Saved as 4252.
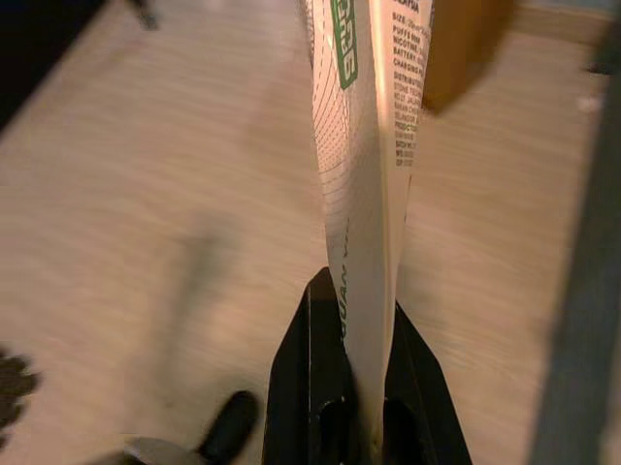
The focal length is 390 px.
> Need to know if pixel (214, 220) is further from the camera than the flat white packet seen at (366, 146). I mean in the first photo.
Yes.
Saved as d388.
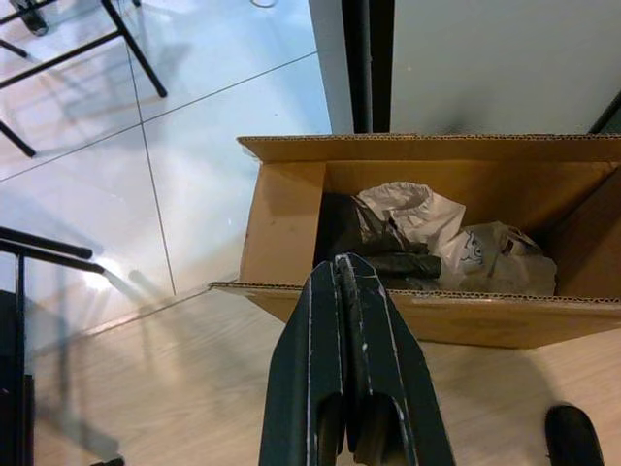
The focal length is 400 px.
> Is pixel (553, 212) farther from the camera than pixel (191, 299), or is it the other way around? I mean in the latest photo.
pixel (191, 299)
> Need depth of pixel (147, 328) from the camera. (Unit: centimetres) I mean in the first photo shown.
77.6
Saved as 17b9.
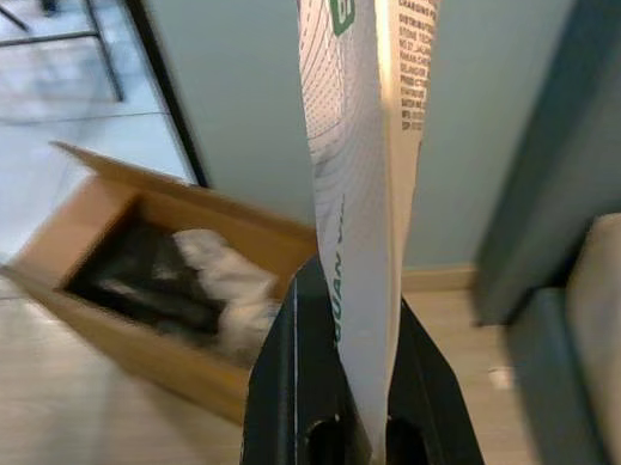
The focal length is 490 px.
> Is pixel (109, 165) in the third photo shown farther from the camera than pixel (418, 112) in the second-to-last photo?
Yes.
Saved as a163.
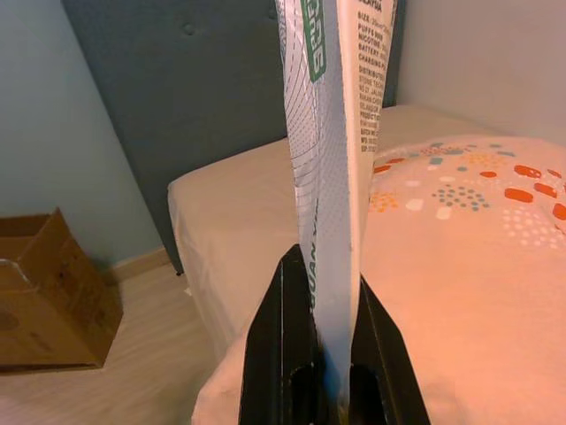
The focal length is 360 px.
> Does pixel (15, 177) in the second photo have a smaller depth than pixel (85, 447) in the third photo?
No.
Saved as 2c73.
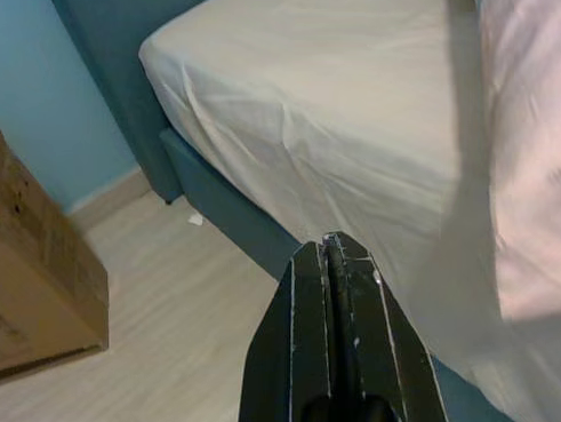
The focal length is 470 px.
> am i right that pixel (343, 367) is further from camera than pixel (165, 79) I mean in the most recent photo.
No.
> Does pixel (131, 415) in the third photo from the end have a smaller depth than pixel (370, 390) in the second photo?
No.
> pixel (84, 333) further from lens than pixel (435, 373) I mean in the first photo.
Yes.
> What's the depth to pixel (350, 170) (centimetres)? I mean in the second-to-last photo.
6.0
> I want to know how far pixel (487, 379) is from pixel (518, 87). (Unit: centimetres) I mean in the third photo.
49.6
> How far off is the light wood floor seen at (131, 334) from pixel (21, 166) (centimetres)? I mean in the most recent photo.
34.5
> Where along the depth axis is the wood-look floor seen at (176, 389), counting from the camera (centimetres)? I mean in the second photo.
74.5
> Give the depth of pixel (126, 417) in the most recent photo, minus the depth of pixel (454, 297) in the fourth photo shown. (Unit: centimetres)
42.6
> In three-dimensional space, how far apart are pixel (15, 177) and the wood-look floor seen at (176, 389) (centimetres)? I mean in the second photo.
74.0
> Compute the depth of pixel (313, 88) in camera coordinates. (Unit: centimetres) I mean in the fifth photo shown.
53.9
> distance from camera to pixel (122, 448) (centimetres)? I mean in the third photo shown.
79.8
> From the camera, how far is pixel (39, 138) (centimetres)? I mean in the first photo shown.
92.6
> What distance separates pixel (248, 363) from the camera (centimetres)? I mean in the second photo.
74.2
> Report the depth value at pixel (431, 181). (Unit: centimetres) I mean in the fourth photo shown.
47.2
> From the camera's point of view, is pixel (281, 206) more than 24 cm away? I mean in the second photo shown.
Yes.
